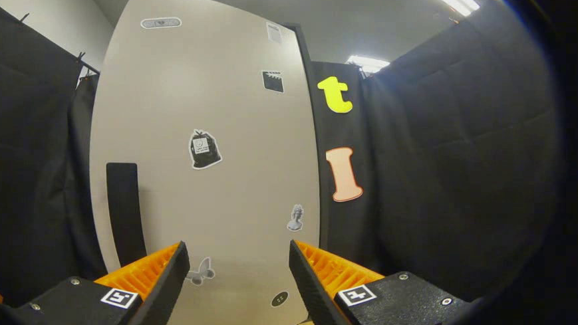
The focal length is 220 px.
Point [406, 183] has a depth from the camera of 0.929 m.
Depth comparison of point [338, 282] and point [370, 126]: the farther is point [370, 126].
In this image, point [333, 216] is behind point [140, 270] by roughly 0.865 m.
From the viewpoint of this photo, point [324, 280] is 0.101 m away.
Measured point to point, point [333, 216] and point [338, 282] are 0.897 m apart.
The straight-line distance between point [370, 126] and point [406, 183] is 0.403 m.
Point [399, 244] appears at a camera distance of 0.889 m.
